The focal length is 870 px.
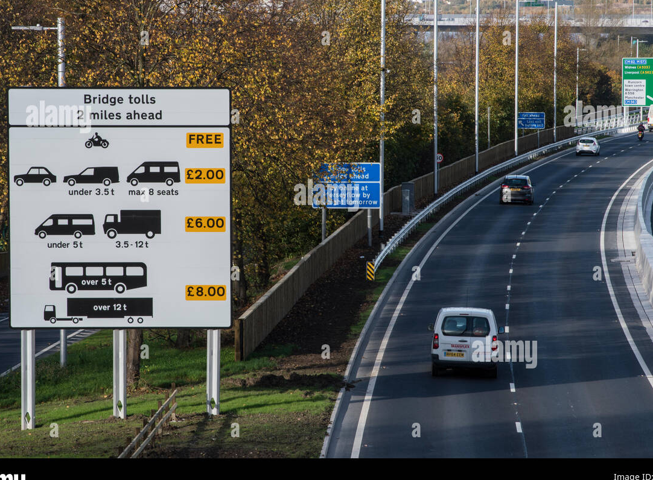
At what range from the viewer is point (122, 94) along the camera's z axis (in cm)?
1444

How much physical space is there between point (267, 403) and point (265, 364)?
438 cm

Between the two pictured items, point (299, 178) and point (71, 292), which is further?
point (299, 178)

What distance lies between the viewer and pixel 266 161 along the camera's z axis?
2334cm

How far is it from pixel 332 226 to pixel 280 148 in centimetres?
1931

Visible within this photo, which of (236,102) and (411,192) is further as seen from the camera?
(411,192)

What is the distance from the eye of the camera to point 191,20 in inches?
909

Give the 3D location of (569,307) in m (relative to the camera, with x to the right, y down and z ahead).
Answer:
(8.29, 2.29, 29.83)

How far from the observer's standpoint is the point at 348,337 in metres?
26.3

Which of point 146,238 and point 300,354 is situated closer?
point 146,238

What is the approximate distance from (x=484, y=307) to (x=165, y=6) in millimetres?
14256

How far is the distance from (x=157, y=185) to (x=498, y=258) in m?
25.4

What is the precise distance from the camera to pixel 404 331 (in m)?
27.0

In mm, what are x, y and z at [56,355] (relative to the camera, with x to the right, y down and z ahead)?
(-8414, 3599, 27260)

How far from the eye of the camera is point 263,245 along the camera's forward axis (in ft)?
107

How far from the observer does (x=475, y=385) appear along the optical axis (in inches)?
838

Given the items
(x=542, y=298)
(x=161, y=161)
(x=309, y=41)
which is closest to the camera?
(x=161, y=161)

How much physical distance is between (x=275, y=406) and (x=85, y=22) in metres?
13.1

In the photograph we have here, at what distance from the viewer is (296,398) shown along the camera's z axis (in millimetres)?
19664

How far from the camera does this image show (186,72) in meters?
21.4

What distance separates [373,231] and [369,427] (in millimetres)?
25688

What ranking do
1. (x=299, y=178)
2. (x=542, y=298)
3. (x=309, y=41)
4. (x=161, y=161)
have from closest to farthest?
(x=161, y=161) < (x=299, y=178) < (x=542, y=298) < (x=309, y=41)

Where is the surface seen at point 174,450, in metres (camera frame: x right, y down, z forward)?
(-2.48, 3.42, 14.25)
